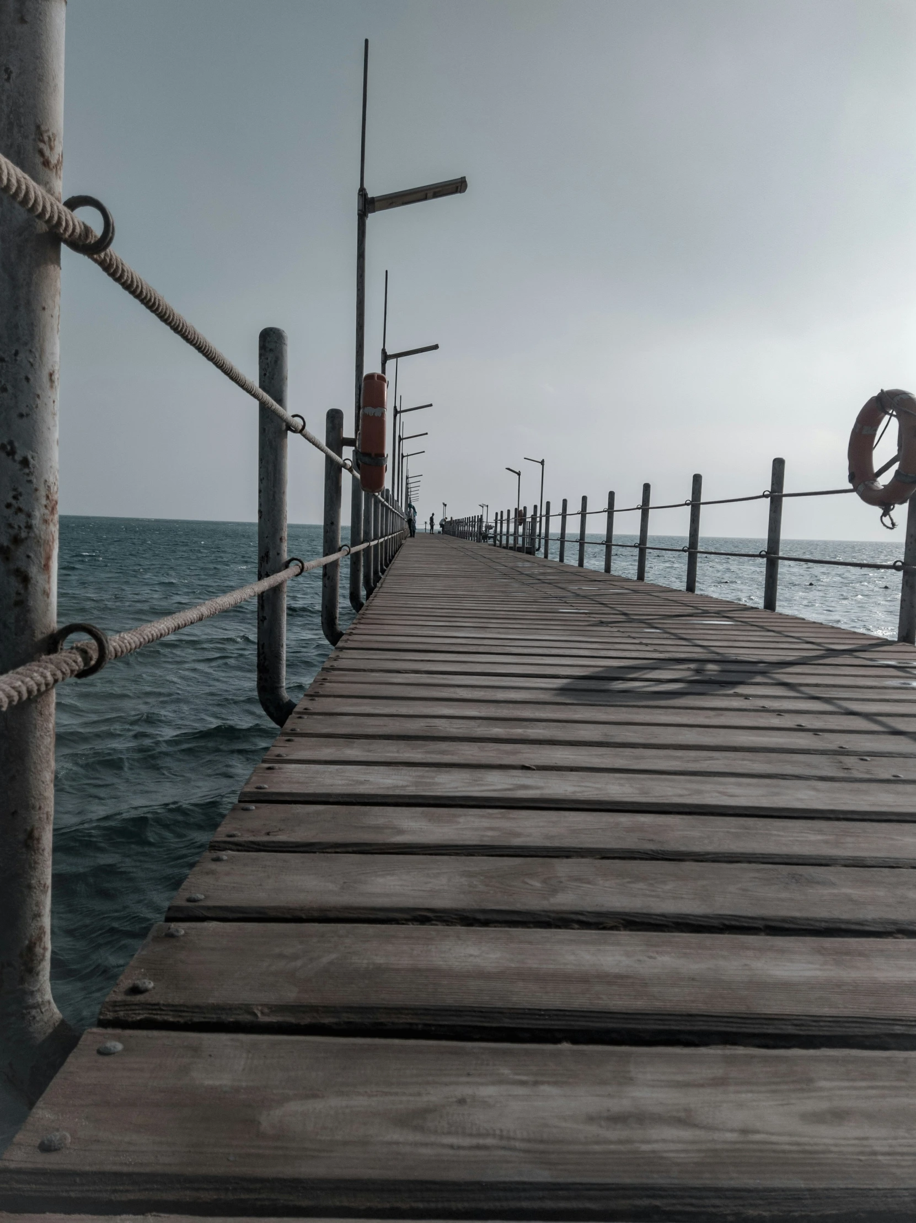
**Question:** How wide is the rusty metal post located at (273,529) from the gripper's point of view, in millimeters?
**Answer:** approximately 84 mm

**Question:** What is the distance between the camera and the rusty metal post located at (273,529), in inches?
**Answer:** approximately 138.2 in

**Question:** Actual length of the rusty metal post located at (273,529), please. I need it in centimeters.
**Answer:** approximately 129.7 cm

